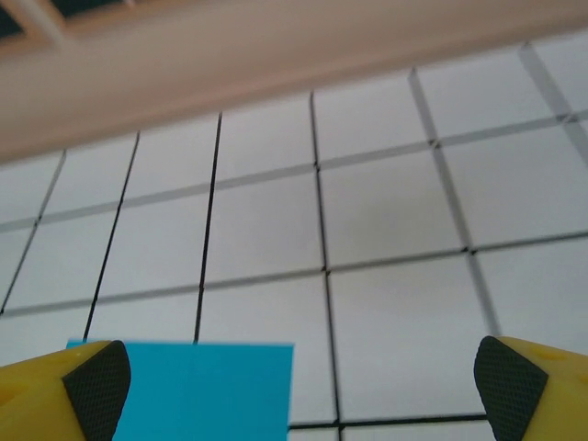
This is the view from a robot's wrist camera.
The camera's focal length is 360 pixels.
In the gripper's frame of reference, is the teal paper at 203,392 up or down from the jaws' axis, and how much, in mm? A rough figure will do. down: 138
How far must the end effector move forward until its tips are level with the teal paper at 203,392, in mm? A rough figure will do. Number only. 99
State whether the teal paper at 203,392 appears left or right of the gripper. left
